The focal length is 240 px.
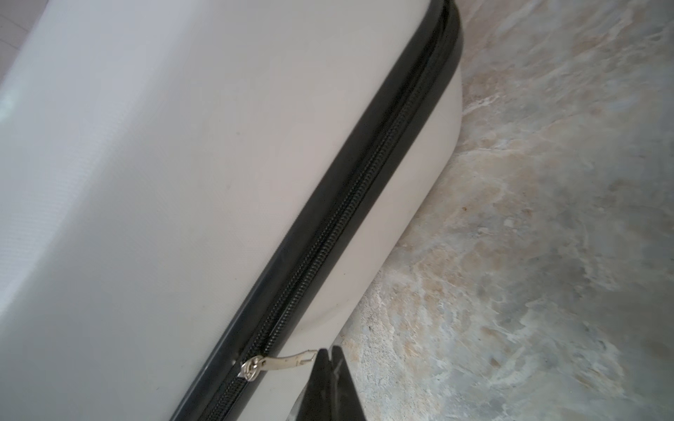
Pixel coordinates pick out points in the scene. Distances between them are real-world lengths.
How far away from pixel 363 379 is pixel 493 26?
0.315 metres

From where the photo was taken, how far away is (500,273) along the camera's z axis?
16.5 cm

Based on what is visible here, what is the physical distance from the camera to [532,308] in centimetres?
15.0

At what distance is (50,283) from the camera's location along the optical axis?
0.066m

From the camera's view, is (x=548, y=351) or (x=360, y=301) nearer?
(x=548, y=351)

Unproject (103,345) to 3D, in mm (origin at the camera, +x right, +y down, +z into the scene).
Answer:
(-71, 36, 76)

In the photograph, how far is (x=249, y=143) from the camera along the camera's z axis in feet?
0.244

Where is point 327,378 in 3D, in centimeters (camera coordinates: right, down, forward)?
(0.1, 4.3, 7.1)

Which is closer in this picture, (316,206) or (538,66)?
(316,206)

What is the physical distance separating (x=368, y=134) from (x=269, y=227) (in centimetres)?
5.4

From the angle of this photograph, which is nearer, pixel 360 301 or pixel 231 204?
pixel 231 204

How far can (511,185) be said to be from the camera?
173 mm

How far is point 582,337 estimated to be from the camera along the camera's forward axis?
0.441ft

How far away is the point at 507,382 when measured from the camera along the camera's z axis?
0.148 m

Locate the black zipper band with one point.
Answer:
(364, 189)

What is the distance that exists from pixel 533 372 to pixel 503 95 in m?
0.190

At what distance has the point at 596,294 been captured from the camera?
135mm

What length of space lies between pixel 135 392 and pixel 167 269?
48 millimetres
